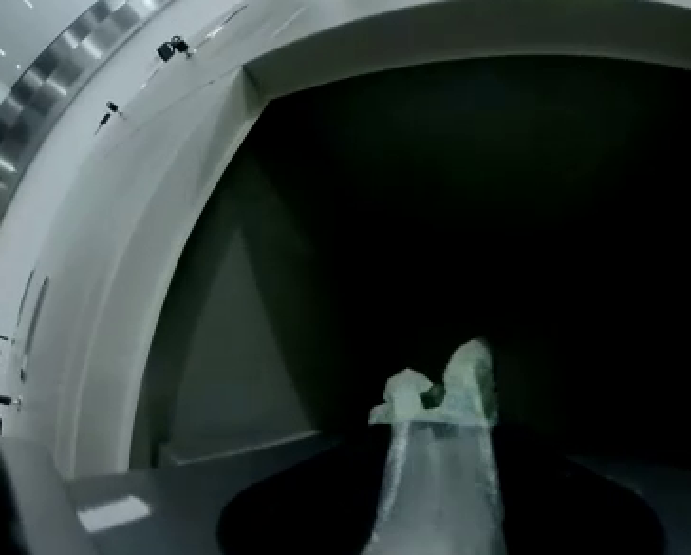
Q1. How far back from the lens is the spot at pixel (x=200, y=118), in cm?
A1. Around 14.4 cm

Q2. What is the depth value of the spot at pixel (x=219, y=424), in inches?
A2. Around 6.4 in

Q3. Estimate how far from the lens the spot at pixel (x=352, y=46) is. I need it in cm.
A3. Around 12.1 cm

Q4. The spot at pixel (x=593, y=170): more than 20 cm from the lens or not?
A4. No

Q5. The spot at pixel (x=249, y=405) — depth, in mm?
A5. Around 184 mm

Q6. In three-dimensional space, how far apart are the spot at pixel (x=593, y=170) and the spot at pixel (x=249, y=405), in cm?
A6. Around 25.6 cm

